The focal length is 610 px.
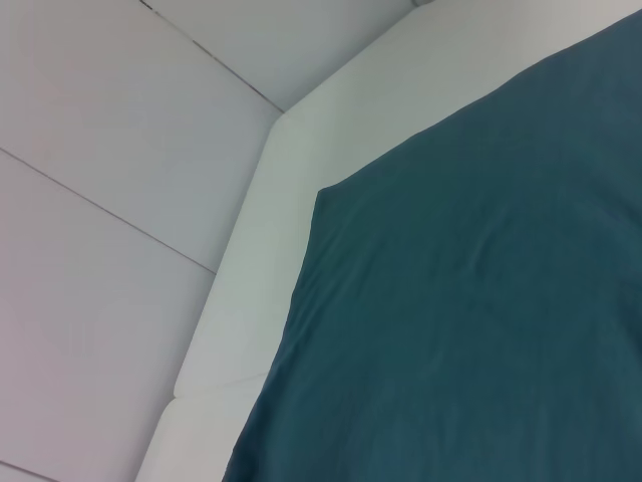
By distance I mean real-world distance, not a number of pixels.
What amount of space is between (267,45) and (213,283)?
0.429 meters

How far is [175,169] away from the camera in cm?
104.3

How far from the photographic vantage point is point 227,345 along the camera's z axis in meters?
0.846

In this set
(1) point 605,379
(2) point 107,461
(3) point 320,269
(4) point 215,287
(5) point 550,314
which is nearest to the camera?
(1) point 605,379

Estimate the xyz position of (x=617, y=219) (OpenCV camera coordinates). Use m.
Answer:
(0.207, -0.017, 0.438)

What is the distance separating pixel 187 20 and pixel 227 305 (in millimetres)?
512

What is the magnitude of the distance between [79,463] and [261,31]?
736mm

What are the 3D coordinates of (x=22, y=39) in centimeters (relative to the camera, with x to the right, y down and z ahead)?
(-46.0, -30.8, 92.7)

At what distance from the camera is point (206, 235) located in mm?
1051

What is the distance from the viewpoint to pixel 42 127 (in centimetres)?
92.0

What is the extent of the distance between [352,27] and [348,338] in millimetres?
601

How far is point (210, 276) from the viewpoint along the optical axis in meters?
1.039

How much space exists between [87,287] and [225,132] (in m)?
0.384

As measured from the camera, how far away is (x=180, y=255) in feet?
3.329

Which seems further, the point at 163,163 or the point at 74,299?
the point at 163,163

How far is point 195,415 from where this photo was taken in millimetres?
813

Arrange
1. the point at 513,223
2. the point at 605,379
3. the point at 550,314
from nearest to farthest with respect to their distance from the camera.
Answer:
1. the point at 605,379
2. the point at 550,314
3. the point at 513,223

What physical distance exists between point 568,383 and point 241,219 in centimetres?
75.3

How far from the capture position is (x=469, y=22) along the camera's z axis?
2.581ft

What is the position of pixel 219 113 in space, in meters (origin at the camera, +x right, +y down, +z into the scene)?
(-0.199, -0.238, 1.123)

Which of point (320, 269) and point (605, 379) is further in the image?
point (320, 269)

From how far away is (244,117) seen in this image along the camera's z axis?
1156mm

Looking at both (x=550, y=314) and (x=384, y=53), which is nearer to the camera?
(x=550, y=314)
